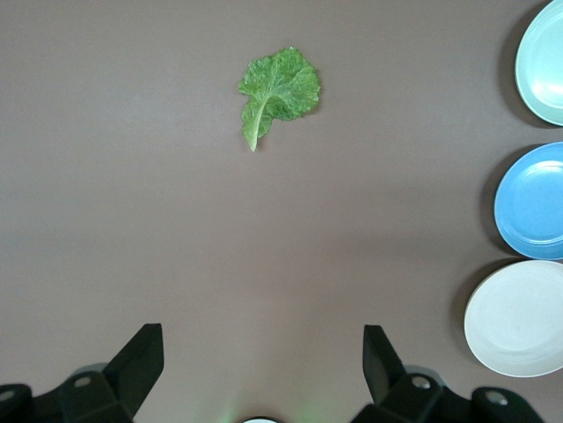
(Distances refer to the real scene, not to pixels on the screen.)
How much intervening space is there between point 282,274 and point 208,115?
1.020 ft

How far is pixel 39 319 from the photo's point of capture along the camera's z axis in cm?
67.2

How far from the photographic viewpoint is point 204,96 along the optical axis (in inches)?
22.56

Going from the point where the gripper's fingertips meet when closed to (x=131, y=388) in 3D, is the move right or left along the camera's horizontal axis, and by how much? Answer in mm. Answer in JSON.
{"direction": "left", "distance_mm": 44}

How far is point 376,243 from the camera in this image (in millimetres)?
610

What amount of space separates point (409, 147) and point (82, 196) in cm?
58.7

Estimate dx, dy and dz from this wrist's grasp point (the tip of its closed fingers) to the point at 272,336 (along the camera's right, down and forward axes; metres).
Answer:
(-0.013, 0.170, 0.492)

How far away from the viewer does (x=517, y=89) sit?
0.548m

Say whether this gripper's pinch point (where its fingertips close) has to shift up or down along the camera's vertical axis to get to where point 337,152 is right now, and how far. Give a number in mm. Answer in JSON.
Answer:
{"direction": "up", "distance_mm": 169}

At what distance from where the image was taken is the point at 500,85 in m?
0.548

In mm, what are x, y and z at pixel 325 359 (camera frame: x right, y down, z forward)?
(79, 279, 660)

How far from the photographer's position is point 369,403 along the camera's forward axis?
0.675 metres

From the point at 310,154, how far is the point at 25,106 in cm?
50.5

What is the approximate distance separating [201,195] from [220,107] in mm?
154

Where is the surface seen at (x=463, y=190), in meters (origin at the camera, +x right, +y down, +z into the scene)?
(0.308, -0.042, 0.585)

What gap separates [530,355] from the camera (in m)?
0.630

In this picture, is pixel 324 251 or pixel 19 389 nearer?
pixel 19 389

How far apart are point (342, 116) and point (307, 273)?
0.283m

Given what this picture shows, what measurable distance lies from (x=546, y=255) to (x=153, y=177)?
70.0cm

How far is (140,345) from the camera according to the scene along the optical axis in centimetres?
12.8

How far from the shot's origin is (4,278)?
2.156 feet

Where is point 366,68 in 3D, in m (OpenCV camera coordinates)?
(0.134, -0.239, 0.553)

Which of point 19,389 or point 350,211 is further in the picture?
point 350,211

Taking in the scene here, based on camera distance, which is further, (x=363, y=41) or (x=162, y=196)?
(x=162, y=196)

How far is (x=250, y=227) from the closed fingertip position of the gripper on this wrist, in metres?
0.456

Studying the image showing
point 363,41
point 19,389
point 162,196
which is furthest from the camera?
point 162,196

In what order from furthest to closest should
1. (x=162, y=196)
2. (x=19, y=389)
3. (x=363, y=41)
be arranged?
(x=162, y=196)
(x=363, y=41)
(x=19, y=389)
